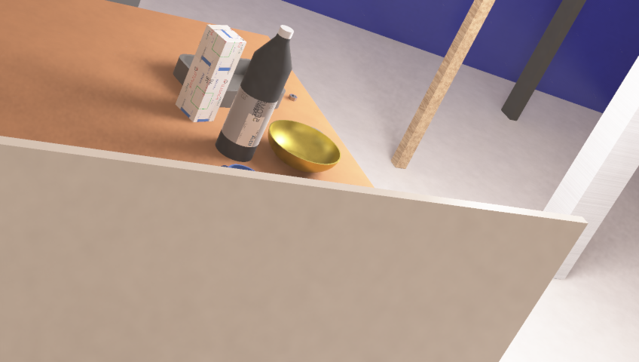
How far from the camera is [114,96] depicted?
2322 millimetres

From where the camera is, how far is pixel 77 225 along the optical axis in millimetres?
1473

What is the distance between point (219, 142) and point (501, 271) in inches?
28.49

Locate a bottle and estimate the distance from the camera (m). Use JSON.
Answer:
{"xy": [256, 98], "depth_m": 2.233}

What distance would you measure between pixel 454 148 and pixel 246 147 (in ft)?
8.154

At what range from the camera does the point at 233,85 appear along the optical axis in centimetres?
262.0

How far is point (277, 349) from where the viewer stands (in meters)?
1.795

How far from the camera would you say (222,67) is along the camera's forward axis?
232.4 centimetres

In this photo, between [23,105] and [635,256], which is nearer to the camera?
[23,105]

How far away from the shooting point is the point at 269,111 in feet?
7.428

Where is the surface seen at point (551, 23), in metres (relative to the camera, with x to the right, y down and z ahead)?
(1.121, -0.757, 5.088)

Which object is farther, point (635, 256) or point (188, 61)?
point (635, 256)

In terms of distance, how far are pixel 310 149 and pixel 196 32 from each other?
55.7cm

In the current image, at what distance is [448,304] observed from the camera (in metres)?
1.901

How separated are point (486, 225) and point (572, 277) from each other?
237.5cm

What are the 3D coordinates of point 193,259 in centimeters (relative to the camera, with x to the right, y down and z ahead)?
(-19.1, 11.8, 159.6)

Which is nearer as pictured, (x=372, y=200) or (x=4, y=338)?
(x=4, y=338)

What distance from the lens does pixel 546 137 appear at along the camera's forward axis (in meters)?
5.270
